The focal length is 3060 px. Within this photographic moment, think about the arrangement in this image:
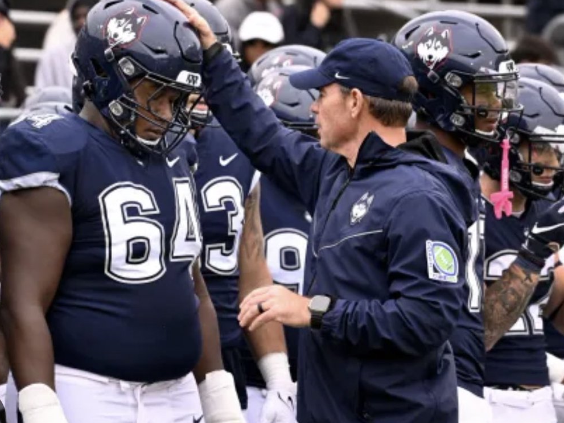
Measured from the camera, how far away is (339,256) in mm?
8571

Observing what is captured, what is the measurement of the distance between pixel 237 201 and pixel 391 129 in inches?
76.5

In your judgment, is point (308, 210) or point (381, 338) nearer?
point (381, 338)

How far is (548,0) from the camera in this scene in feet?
80.8

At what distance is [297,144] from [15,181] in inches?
62.4

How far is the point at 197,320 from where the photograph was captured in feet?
29.2

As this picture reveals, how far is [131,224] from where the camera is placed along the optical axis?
842 cm

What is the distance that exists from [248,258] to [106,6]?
7.02 feet

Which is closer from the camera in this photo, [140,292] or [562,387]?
[140,292]

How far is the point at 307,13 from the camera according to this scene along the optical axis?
20189 millimetres

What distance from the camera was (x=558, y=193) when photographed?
12.0 metres

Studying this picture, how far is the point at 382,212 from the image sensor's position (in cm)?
845

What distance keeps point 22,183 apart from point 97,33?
771 mm

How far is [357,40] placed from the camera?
360 inches

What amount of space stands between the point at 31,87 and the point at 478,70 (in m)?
10.6

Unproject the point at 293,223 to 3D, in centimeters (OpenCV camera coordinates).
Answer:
(5, 5, 1166)

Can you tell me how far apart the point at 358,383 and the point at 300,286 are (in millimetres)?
3102

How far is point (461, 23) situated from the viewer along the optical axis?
35.9ft

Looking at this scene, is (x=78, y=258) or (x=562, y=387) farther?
(x=562, y=387)

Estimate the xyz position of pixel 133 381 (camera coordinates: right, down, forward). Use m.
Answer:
(-0.41, 0.47, 8.51)

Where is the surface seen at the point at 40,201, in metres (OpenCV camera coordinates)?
(-0.64, -0.03, 8.16)
